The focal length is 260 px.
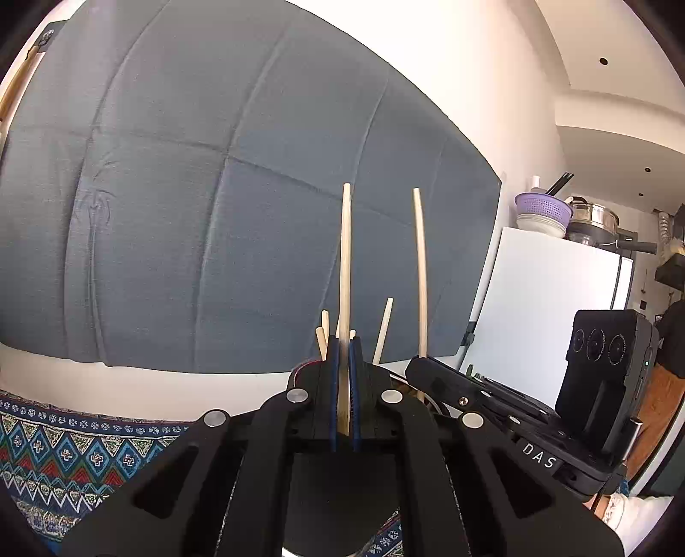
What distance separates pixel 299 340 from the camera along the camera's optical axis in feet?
1.409

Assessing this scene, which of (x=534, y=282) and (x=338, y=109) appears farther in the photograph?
(x=534, y=282)

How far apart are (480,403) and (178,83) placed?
432 mm

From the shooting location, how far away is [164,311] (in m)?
0.290

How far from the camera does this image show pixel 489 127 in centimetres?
63.0

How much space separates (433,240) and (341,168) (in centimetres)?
29.1

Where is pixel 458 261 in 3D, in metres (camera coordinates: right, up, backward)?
(0.318, 0.047, -0.666)

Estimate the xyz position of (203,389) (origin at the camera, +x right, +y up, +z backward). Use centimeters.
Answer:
(-21.1, -16.8, -33.9)

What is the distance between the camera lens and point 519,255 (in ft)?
2.441

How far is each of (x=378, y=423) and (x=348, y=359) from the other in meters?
0.046

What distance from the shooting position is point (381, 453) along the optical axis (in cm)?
6.6

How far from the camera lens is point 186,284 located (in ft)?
0.985

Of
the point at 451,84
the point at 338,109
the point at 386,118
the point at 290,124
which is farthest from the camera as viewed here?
the point at 451,84

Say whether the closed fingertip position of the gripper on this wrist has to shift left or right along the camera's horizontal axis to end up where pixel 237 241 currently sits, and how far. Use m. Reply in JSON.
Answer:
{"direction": "left", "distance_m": 0.136}

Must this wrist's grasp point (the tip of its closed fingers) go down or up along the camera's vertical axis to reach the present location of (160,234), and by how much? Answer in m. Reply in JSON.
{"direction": "up", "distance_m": 0.089}

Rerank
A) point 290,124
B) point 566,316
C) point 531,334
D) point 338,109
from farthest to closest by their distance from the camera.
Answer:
point 531,334 > point 566,316 > point 338,109 > point 290,124

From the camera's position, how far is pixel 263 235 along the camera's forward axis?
34.6 centimetres

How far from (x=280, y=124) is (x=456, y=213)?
477 millimetres

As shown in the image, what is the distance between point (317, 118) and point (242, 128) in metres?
0.116

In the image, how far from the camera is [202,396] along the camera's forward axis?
0.337 meters

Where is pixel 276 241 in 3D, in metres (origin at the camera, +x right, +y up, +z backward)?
(-0.090, 0.052, -0.361)

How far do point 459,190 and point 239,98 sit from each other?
21.34 inches

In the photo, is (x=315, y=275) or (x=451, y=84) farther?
(x=451, y=84)

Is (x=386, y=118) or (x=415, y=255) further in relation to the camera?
(x=415, y=255)

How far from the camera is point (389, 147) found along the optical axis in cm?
43.3

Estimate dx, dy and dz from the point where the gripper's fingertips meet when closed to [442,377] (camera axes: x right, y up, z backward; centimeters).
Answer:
(5.8, -2.1, -0.5)

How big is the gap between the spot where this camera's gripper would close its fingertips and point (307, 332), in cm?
31.2
